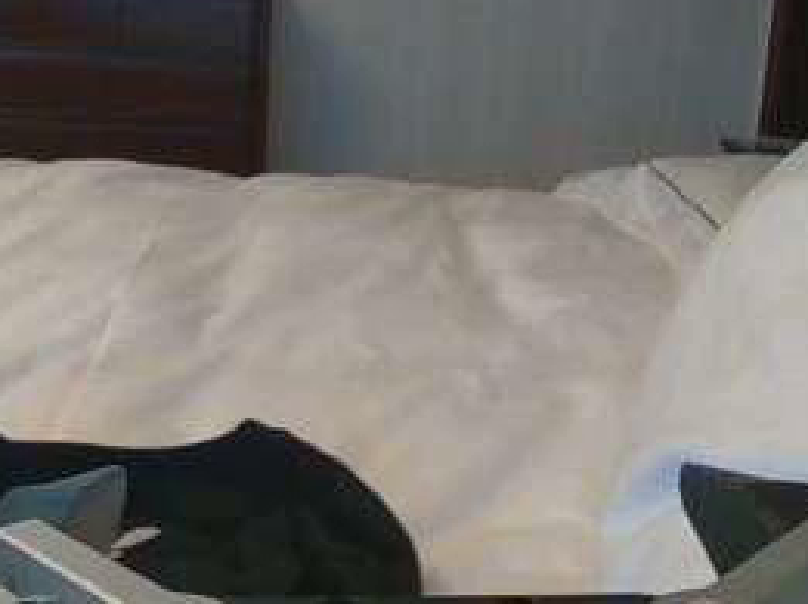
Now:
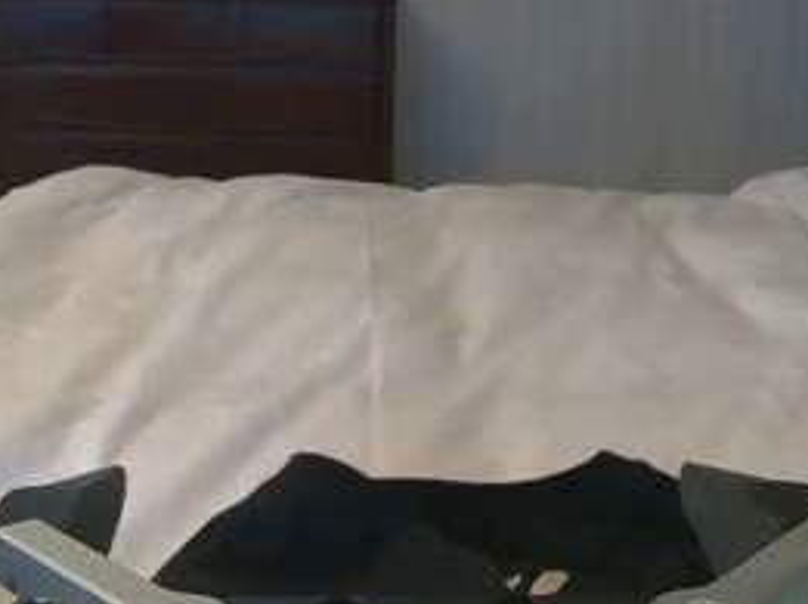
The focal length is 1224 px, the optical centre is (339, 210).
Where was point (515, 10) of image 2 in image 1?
[397, 8]
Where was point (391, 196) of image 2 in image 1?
[210, 183]
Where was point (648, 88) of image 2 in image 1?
[526, 89]
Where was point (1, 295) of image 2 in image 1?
out of view
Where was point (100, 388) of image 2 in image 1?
out of view
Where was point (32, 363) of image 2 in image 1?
out of view
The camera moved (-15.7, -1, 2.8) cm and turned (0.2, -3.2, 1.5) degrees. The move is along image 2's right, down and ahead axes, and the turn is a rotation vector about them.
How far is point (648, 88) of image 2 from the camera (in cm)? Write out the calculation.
Same point in image 1: (526, 89)
Lens distortion: small
Corrected for the turn = (526, 89) rotated by (-0.2, 3.2, -1.5) degrees = (593, 86)
Shift in x = 593 − 648 = -55 px
Pixels from centre = 593 − 339 = 254 px
Depth = (focal length × move right − pixels from centre × move ahead) ÷ shift = (1224 × (-15.7) − 254 × 2.8) ÷ (-55) = (-19216.8 − 711.2) ÷ (-55) = -19928 ÷ (-55) = 362.3 cm
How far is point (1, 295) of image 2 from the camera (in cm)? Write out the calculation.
Same point in image 1: out of view, so can't triangulate
Depth ≈ 116.1 cm
